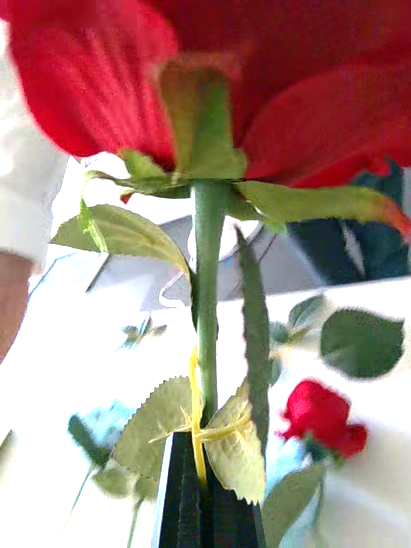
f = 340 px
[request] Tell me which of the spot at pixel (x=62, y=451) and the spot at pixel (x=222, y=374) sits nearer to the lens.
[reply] the spot at pixel (x=222, y=374)
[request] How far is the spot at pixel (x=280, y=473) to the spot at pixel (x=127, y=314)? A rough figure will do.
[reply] 197 cm
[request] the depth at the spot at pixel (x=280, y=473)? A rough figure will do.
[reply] 29 cm
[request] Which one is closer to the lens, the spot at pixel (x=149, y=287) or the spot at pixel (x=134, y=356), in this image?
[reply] the spot at pixel (x=134, y=356)
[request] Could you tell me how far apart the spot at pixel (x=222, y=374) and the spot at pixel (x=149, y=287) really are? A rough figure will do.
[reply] 178 cm
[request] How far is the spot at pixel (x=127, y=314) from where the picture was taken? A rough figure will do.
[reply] 218 cm
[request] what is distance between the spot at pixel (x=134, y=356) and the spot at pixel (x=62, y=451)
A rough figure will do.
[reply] 20 cm
